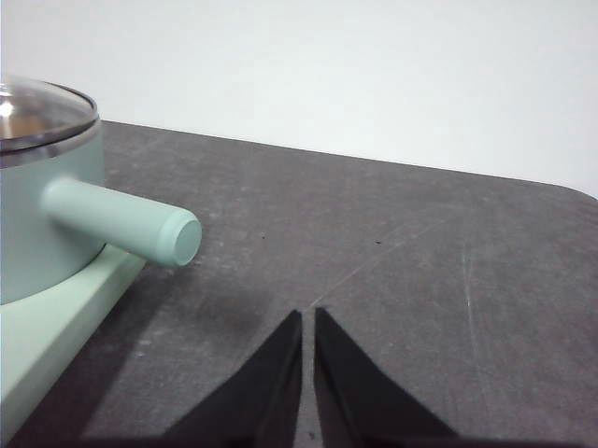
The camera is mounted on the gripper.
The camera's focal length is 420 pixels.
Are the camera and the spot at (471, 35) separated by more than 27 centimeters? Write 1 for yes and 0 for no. 1
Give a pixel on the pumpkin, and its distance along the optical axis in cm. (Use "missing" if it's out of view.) missing
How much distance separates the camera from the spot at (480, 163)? 72.1 centimeters
